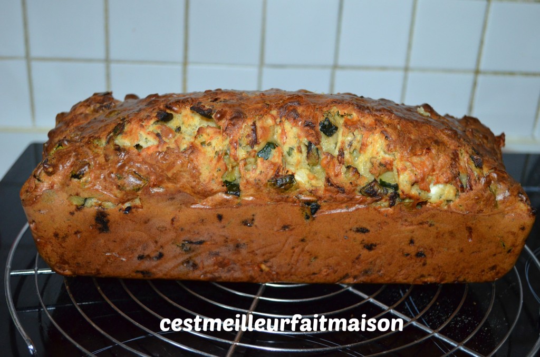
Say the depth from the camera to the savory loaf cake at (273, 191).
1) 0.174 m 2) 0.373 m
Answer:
2
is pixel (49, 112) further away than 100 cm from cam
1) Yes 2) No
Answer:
2
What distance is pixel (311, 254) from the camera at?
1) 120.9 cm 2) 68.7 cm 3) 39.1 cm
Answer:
3
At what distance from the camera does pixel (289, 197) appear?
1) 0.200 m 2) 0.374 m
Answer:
2
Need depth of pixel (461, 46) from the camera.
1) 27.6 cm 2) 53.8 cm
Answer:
2
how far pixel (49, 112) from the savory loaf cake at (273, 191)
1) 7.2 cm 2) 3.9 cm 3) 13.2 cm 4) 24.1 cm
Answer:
4
